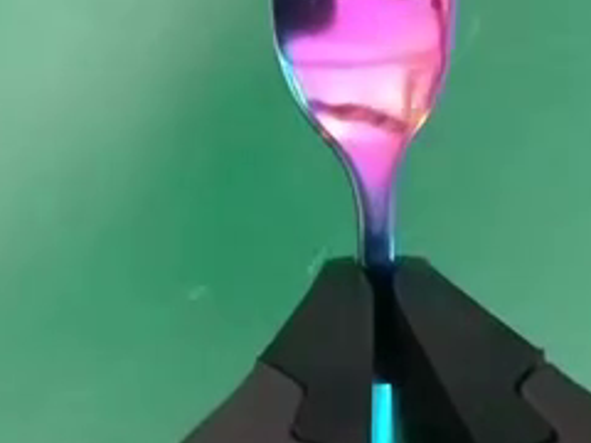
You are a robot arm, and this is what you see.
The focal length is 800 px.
What's the difference between how far the spot at x=577, y=365 is and how far the spot at x=343, y=65 is from the camera, in mm? Digits only. -> 95
Nearer to camera: the spot at x=341, y=38, or the spot at x=99, y=427? -> spot at x=341, y=38
Depth of the spot at x=80, y=94 from the viewer, in mm? Digits only. -> 168
Does the spot at x=461, y=45 appear deeper in the image than the spot at x=427, y=409? -> yes
